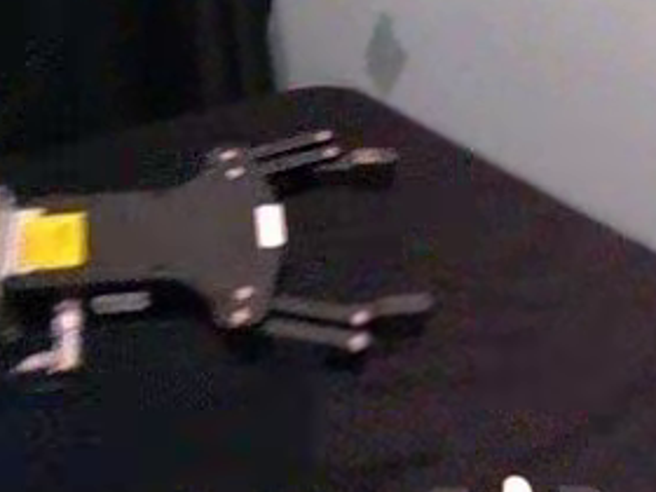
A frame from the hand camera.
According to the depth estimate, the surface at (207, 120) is 0.84m from the camera.
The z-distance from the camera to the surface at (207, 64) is 0.98m.
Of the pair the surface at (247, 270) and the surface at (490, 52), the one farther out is the surface at (490, 52).
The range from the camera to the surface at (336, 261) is 0.60m.
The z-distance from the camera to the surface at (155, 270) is 0.34m.
